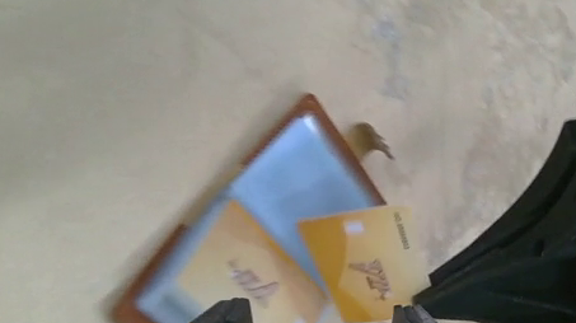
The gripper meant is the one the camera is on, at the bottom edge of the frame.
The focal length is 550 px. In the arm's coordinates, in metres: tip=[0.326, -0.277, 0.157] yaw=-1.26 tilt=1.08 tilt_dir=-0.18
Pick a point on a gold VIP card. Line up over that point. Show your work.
Gold VIP card: pixel (240, 265)
Going straight down, the gripper lands at: (124, 285)
Error right in the picture ≈ 0.050 m
Error up in the picture ≈ 0.010 m
Picture right, in the arm's axes = (cos(yaw), sin(yaw)) = (cos(-1.26), sin(-1.26)) = (0.306, -0.952)
Picture up, in the arm's axes = (-sin(yaw), cos(yaw)) = (0.952, 0.306)
Move = error right × picture right + error up × picture up = 0.050 × (0.306, -0.952) + 0.010 × (0.952, 0.306) = (0.025, -0.045) m
Target = tip + move = (0.326, -0.277) + (0.025, -0.045) = (0.351, -0.322) m
Distance to move = √(0.025² + (-0.045)²) = 0.051 m
Lined up to begin with (within 0.02 m)? 0.051 ≥ 0.02, so no
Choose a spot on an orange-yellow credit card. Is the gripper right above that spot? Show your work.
Orange-yellow credit card: pixel (361, 244)
Going straight down, the gripper lands at: (124, 285)
Error right in the picture ≈ 0.087 m
Error up in the picture ≈ 0.020 m
Picture right, in the arm's axes = (cos(yaw), sin(yaw)) = (cos(-1.26), sin(-1.26)) = (0.306, -0.952)
Picture up, in the arm's axes = (-sin(yaw), cos(yaw)) = (0.952, 0.306)
Move = error right × picture right + error up × picture up = 0.087 × (0.306, -0.952) + 0.020 × (0.952, 0.306) = (0.046, -0.077) m
Target = tip + move = (0.326, -0.277) + (0.046, -0.077) = (0.372, -0.354) m
Distance to move = √(0.046² + (-0.077)²) = 0.090 m
Lined up (within 0.02 m)? 0.090 ≥ 0.02, so no
